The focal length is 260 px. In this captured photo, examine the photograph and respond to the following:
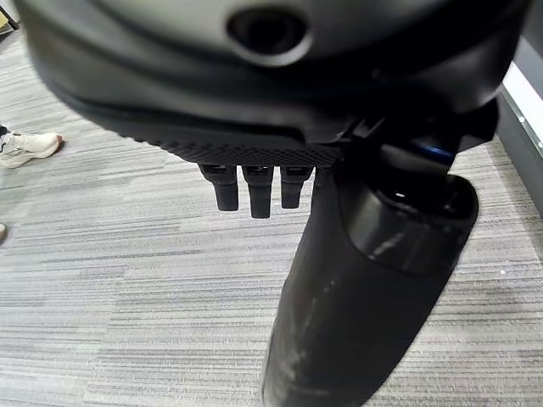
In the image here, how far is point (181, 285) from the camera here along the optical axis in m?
0.588

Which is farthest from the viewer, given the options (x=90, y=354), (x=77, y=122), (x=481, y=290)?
(x=77, y=122)

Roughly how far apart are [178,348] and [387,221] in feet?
1.916

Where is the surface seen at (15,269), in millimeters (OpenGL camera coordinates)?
(-726, -143, -711)

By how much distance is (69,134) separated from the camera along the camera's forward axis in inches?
39.38

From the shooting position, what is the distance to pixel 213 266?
59.6 cm

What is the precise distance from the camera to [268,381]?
0.085m

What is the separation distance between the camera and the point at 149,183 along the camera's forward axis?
78.4cm

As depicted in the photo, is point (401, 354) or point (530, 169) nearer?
point (401, 354)

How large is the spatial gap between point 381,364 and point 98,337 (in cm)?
68.5

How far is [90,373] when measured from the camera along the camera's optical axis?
0.524 metres

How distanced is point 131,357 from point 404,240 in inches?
25.31

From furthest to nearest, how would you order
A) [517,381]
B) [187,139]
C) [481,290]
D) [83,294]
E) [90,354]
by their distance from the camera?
[83,294]
[90,354]
[481,290]
[517,381]
[187,139]

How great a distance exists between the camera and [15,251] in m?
0.746

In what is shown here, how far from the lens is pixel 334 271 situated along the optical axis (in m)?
0.060

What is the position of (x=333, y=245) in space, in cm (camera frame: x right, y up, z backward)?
(1.2, -0.7, -6.0)

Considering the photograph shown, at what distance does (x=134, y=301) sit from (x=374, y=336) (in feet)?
2.154

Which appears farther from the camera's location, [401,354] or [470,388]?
[470,388]

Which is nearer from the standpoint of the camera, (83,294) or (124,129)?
(124,129)

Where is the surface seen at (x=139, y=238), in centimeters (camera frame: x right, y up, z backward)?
(-37.1, -5.9, -68.2)

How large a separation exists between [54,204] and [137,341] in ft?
1.885

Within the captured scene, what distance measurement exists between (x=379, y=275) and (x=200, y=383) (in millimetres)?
546

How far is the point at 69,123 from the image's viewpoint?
3.423 ft
